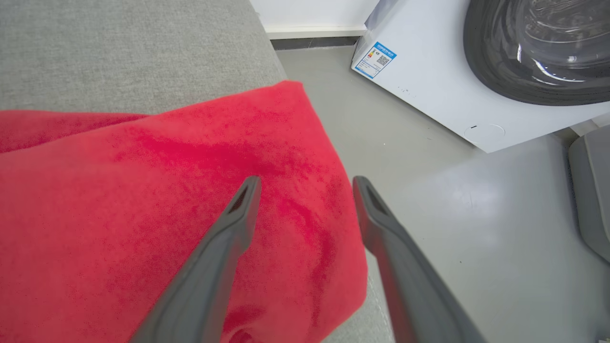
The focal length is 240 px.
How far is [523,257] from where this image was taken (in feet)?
2.71

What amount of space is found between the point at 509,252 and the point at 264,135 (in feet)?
3.52

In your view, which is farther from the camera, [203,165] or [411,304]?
[203,165]

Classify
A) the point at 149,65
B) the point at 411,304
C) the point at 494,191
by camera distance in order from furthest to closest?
the point at 494,191 → the point at 149,65 → the point at 411,304

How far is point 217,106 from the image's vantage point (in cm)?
15.0

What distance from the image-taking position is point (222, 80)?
6.92 inches

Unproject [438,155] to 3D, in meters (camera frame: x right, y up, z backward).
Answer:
(0.491, 0.047, -0.852)

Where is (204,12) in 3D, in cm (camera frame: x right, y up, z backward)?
(-8.4, 13.2, -19.4)

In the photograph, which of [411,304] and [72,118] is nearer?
[411,304]

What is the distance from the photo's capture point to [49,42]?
0.13 meters

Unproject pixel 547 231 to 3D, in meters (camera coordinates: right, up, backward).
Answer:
(0.980, -0.258, -0.895)

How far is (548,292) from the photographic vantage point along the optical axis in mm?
765

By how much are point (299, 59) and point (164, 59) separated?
23.28 inches

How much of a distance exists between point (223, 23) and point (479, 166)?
3.493ft

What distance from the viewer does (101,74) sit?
14.0cm

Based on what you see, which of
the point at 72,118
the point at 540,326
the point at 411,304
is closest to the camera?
the point at 411,304

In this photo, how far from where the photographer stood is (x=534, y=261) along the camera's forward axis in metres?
0.83

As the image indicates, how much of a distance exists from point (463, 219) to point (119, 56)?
962 millimetres

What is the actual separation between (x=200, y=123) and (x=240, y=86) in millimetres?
50

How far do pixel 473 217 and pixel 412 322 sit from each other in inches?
37.77

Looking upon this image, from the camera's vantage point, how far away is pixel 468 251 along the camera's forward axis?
0.75 m

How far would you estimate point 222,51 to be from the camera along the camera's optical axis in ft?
0.61
